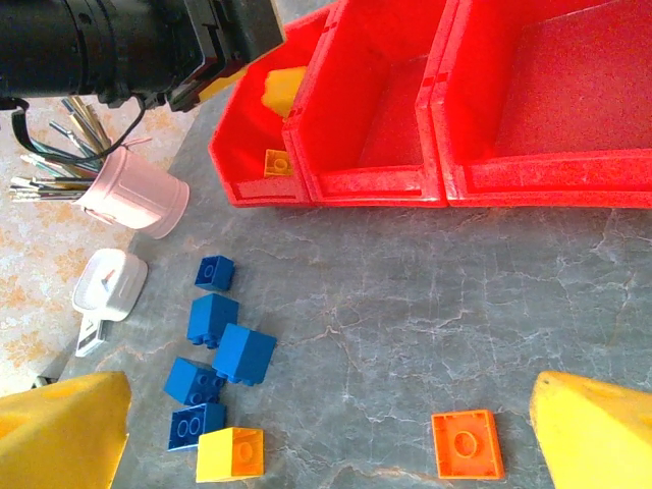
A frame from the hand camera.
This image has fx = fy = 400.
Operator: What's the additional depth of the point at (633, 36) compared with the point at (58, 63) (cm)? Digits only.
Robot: 4.4
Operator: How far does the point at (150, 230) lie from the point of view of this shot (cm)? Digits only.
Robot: 54.2
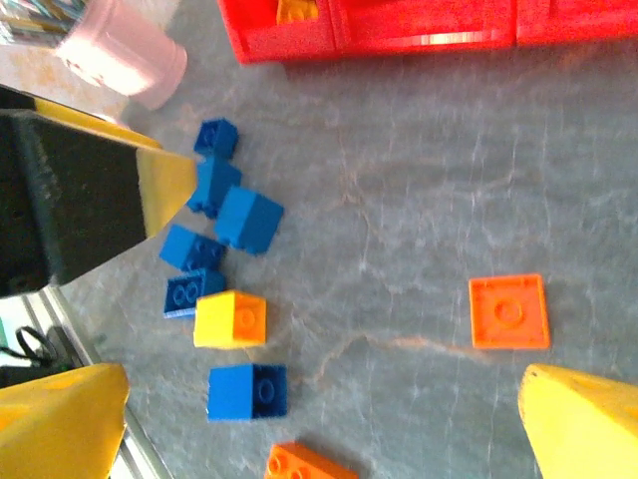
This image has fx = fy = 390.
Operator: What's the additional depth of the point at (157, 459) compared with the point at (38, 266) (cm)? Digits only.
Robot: 16.0
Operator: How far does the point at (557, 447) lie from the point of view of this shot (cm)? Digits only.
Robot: 8.0
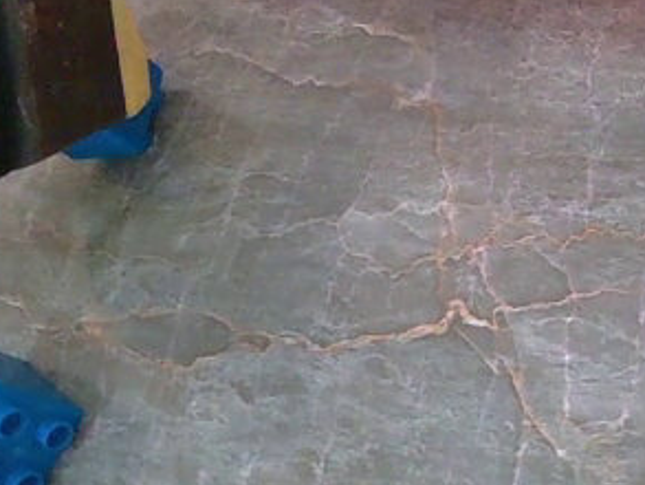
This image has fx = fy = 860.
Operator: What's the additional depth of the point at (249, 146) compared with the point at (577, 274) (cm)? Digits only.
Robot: 7.5
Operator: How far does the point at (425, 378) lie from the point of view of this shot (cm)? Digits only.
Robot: 20.5
